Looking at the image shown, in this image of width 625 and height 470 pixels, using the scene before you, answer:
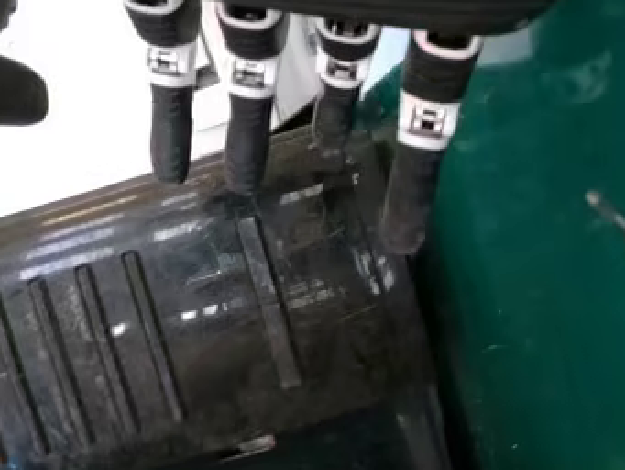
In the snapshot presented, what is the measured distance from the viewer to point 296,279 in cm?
21.6

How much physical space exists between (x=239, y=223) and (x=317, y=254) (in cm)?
2.7

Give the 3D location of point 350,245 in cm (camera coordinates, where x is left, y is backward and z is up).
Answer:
(-1.2, -21.9, -0.3)

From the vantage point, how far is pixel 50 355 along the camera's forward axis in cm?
20.7

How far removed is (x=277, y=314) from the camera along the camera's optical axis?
21.6 centimetres

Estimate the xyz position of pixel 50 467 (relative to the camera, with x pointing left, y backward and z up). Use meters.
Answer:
(0.085, -0.209, -0.077)

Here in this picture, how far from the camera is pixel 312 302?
0.217 m

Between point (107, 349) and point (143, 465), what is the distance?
0.133 feet

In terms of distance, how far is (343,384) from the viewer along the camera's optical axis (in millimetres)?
219

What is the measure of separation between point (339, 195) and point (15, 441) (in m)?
0.133

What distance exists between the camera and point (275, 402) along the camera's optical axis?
0.216m

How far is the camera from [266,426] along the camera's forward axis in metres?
0.217

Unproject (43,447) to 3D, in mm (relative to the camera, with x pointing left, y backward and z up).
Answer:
(87, -208, -70)

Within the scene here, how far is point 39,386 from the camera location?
0.679 feet

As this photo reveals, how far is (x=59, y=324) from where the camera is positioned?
0.207 m
